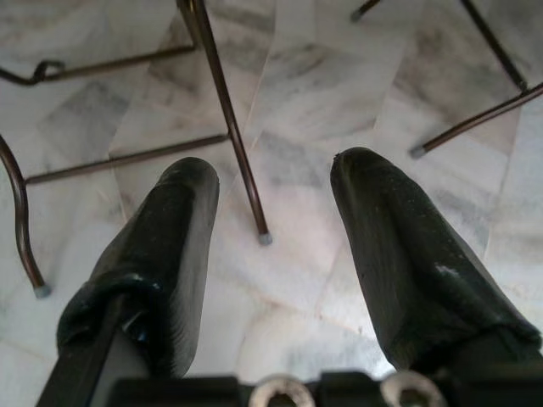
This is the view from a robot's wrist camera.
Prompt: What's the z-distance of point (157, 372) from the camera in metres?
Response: roughly 0.078 meters

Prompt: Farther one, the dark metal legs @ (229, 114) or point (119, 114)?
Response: point (119, 114)

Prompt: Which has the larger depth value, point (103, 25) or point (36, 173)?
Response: point (103, 25)

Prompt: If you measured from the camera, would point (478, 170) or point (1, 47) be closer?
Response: point (478, 170)

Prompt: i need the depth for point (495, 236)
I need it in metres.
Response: roughly 0.721 meters

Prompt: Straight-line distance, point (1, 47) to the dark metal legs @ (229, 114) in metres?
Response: roughly 0.819 meters

